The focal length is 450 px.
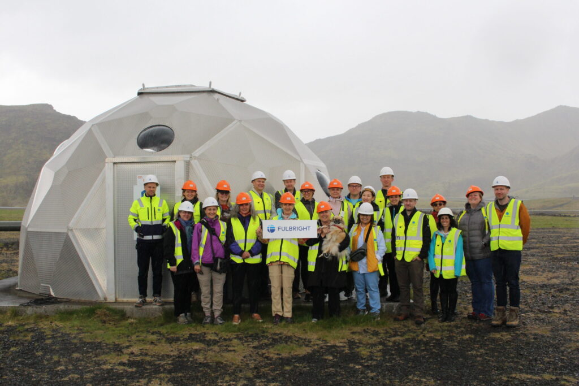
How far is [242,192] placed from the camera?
792 cm

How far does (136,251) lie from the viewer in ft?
26.5

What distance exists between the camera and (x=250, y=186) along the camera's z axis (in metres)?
8.59

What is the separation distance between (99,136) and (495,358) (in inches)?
308

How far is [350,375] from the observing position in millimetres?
5180

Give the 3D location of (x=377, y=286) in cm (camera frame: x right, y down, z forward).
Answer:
(147, 156, 748)

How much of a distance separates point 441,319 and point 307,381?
11.2 ft

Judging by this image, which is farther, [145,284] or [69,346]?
[145,284]

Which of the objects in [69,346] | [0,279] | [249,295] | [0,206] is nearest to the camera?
[69,346]

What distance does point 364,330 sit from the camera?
22.8 feet

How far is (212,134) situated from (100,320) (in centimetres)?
391

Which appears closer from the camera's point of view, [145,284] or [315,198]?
[145,284]

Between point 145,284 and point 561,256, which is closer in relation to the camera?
point 145,284

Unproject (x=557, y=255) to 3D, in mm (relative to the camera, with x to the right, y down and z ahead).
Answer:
(10308, 2411, 17312)

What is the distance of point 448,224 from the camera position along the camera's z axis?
23.9 feet

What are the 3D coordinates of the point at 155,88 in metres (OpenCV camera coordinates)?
(-3.00, -2.33, 10.05)

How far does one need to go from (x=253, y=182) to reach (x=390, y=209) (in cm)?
245

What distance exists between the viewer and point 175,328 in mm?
6965

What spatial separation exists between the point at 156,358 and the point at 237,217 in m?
2.41

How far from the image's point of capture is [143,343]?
249 inches

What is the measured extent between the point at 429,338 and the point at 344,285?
1.49 m

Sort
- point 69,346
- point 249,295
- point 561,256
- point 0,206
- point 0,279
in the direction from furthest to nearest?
point 0,206
point 561,256
point 0,279
point 249,295
point 69,346

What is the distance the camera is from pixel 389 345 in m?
6.29
